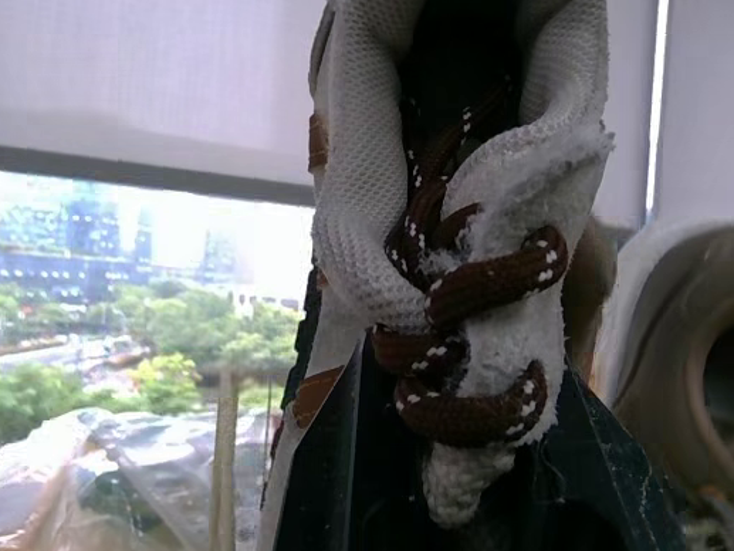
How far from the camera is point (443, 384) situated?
0.063 meters

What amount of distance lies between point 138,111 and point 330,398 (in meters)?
0.990

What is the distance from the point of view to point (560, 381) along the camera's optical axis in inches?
2.52

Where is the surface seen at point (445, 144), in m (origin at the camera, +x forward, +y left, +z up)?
(0.078, -0.011, 0.018)

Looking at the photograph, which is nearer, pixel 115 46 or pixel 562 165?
pixel 562 165

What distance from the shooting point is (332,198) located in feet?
0.248

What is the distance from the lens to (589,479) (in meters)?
0.057

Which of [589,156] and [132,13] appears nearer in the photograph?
[589,156]

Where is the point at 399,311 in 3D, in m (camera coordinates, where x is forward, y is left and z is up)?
(0.065, -0.004, -0.004)

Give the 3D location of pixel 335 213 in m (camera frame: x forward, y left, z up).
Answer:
(0.074, 0.004, 0.008)

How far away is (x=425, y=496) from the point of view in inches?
2.48

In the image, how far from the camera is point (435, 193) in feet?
0.236

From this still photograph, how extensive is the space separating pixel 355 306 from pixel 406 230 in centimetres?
1.2

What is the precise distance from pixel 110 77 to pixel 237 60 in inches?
8.13

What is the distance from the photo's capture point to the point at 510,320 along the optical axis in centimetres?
6.0

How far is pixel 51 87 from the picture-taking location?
2.982ft

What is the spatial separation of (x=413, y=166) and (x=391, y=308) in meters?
0.024

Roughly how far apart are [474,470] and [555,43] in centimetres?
5.6

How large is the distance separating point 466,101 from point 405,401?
0.046m

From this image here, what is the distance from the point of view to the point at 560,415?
0.063 meters

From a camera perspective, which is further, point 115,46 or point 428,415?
point 115,46
